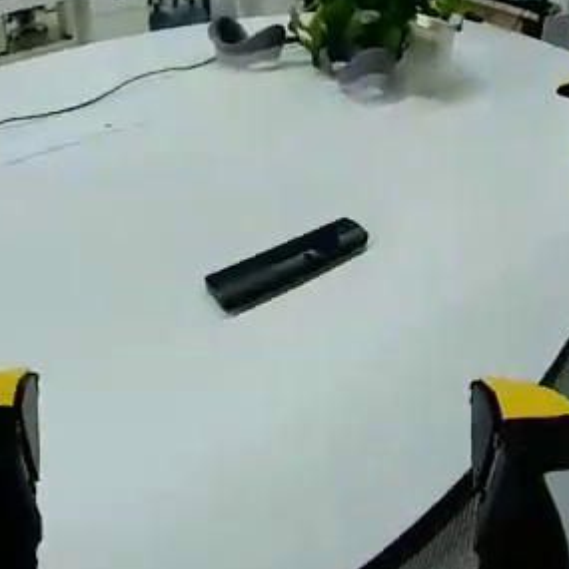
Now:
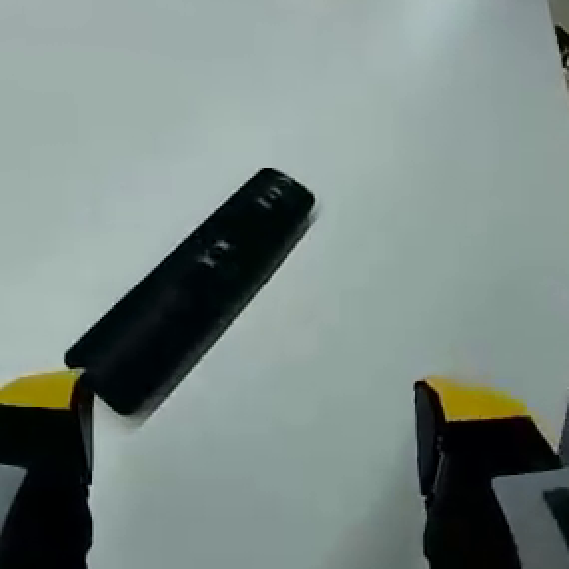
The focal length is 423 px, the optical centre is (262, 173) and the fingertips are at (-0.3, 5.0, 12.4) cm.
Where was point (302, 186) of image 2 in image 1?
[363, 230]
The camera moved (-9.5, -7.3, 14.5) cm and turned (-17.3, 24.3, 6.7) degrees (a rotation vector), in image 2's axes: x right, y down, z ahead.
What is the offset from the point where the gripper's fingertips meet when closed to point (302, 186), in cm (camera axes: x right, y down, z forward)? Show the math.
Match in image 1: (363, 230)
Lens distortion: small
Corrected for the turn = (363, 230) rotated by (17.3, -24.3, -6.7) degrees = (178, 98)
Parallax in x = 178 − 302 = -124 px
Pixels from centre = 178 − 262 = -84 px
Depth = (focal length × move right − pixels from centre × move ahead) / parallax = (423 × (-9.5) − (-84) × 14.5) / (-124) = (-4018.5 − (-1218)) / (-124) = -2800.5 / (-124) = 22.6 cm
Right of the camera = (x − centre x) × depth / focal length = (302 − 262) × 22.6 / 423 = 2.1 cm
Down from the camera = (y − centre y) × depth / focal length = (186 − 173) × 22.6 / 423 = 0.7 cm
From the fingertips = (right, down, depth) − fingertips = (2.1, 0.7, 22.6) − (-0.3, 5.0, 12.4) = (2.4, -4.3, 10.2) cm
Between the fingers? no
